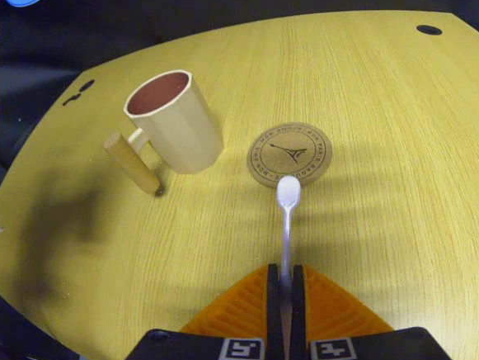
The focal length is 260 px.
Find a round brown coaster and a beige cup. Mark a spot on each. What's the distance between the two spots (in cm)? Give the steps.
Round brown coaster: at (290, 150), depth ≈ 28.7 cm
Beige cup: at (165, 107), depth ≈ 21.9 cm
Difference across the image ≈ 12.3 cm
Depth difference = 28.7 - 21.9 = 6.8 cm
Total distance = √(difference across the image² + depth difference²) = √(12.3² + 6.8²) = 14.1 cm
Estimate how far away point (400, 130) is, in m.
0.27
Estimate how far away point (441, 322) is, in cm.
13.3
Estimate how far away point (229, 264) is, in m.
0.21
